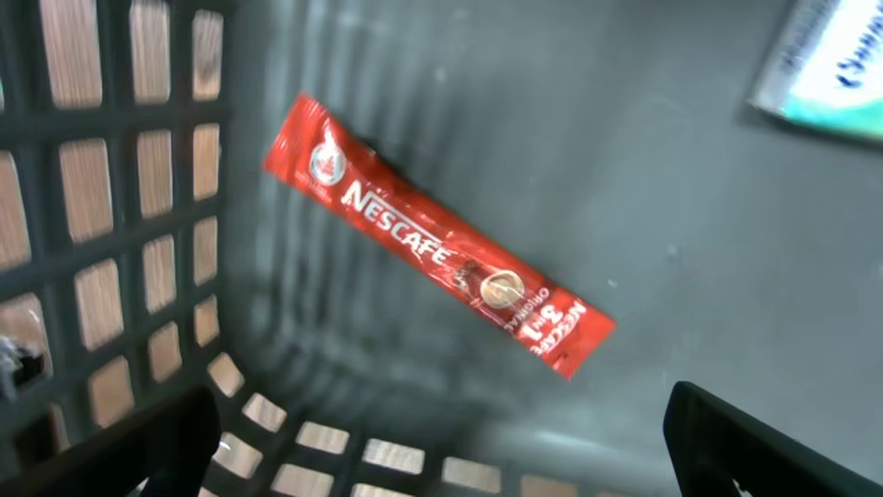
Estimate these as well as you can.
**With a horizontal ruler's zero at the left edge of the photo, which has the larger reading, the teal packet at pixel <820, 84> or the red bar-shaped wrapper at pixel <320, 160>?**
the teal packet

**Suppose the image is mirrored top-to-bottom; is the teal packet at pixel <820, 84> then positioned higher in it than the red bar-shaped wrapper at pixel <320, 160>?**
no

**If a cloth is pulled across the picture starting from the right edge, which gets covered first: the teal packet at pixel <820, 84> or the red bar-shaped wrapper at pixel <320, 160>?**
the teal packet

